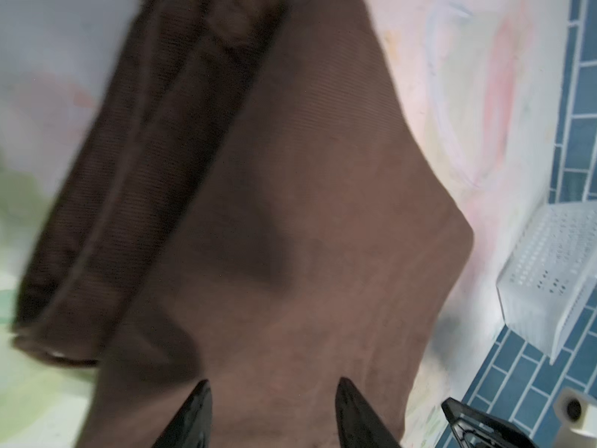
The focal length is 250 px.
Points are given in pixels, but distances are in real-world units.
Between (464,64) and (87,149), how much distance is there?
316 mm

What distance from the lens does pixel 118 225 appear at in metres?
0.105

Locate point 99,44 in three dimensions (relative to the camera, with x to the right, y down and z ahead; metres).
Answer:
(-0.079, -0.066, 0.096)

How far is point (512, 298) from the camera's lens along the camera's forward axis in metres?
0.542

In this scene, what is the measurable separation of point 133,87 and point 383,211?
15.5cm

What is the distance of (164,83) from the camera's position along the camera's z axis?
106 millimetres

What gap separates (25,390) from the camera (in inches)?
4.03

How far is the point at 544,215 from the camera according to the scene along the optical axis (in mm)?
574

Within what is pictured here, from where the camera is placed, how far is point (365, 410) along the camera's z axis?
2.83 inches

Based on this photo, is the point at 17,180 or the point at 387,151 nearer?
the point at 17,180

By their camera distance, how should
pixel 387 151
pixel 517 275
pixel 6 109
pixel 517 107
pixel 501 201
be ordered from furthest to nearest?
pixel 517 275, pixel 501 201, pixel 517 107, pixel 387 151, pixel 6 109

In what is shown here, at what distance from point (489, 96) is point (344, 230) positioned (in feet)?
0.953

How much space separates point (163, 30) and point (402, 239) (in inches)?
7.80

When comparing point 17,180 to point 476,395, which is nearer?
point 17,180

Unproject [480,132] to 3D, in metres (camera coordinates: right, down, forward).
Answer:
(0.214, -0.100, 0.331)

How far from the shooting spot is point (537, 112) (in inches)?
17.07

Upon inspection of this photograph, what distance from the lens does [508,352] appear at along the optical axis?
742 millimetres

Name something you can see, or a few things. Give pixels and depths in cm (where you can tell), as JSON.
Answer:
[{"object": "white perforated basket", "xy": [559, 263], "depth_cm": 49.8}, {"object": "trousers", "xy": [312, 233]}]
